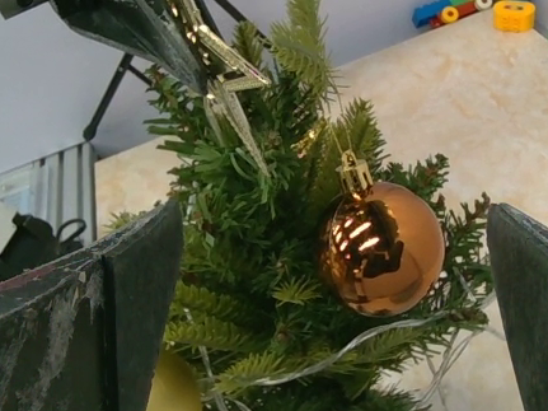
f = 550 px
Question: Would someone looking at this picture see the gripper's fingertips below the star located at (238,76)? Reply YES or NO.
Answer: YES.

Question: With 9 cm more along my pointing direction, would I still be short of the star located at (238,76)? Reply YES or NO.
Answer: NO.

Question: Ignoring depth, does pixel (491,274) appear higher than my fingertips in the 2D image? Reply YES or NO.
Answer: NO.

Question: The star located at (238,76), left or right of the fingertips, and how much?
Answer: 3.2 cm to the left.

